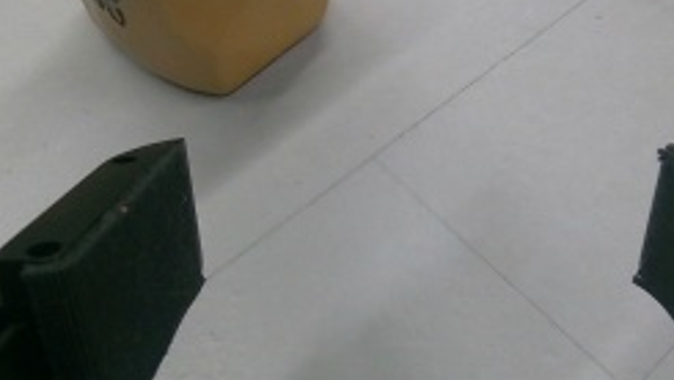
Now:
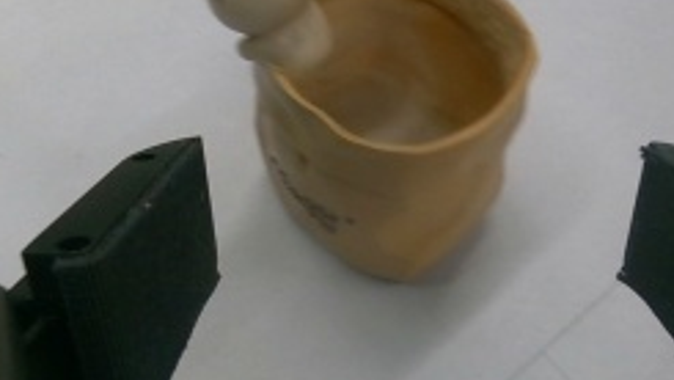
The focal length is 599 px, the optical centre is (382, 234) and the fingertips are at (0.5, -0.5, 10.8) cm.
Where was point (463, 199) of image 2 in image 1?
out of view
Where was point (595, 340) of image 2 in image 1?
[432, 144]
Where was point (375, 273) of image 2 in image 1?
[189, 85]
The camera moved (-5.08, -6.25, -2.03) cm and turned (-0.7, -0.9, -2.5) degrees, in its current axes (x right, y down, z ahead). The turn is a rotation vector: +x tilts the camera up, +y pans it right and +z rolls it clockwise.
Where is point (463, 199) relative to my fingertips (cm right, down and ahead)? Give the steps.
Match in image 1: out of view, so can't triangulate
Depth ~ 17.3 cm
Right of the camera = (x - centre x) * depth / focal length = (463 - 382) * 17.3 / 599 = 2.3 cm
Down from the camera = (y - centre y) * depth / focal length = (199 - 234) * 17.3 / 599 = -1.0 cm
From the fingertips = (right, down, depth) - fingertips = (2.3, -1.0, 17.3) - (0.5, -0.5, 10.8) = (1.8, -0.5, 6.5) cm
Between the fingers? no
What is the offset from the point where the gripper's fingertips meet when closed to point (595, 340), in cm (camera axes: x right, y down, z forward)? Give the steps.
Match in image 1: (432, 144)
Lens distortion: small
With the camera's turn undone = (432, 144) rotated by (0.7, 0.9, 2.5) degrees = (446, 139)
Shift in y = 139 - 340 = -201 px
Pixels from centre = 139 - 234 = -95 px
Depth = (focal length * move down - pixels from centre * move ahead) / shift = (599 * (-6.25) - (-95) * (-2.03)) / (-201) = (-3743.75 - 192.85) / (-201) = -3936.6 / (-201) = 19.6 cm
Right of the camera = (x - centre x) * depth / focal length = (595 - 382) * 19.6 / 599 = 7.0 cm
Down from the camera = (y - centre y) * depth / focal length = (340 - 234) * 19.6 / 599 = 3.5 cm
From the fingertips = (right, down, depth) - fingertips = (7.0, 3.5, 19.6) - (0.5, -0.5, 10.8) = (6.5, 4.0, 8.8) cm
Between the fingers? no
